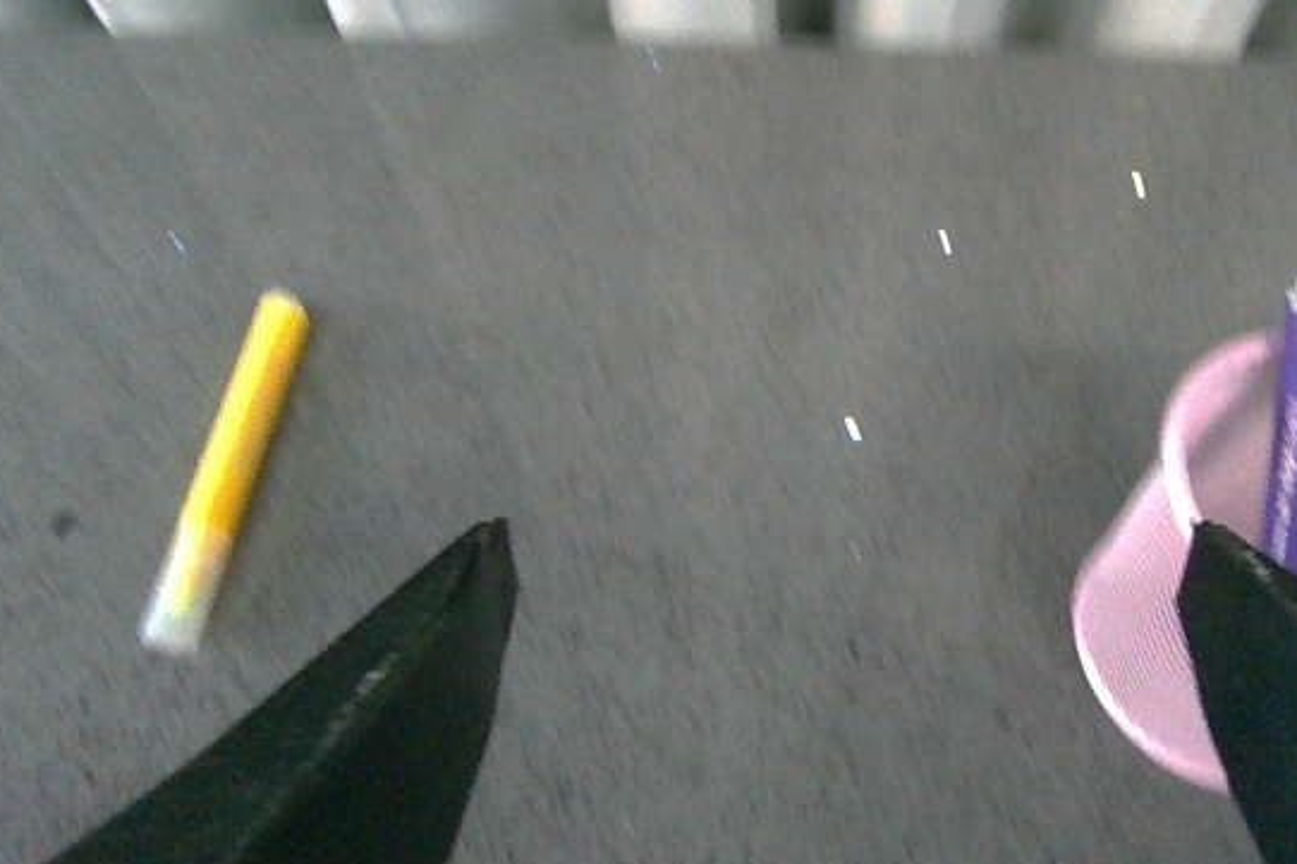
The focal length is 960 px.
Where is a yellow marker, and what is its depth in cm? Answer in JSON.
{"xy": [226, 477], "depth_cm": 31.0}
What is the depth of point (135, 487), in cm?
32.0
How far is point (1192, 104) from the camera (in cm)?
45.6
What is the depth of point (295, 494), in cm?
31.8
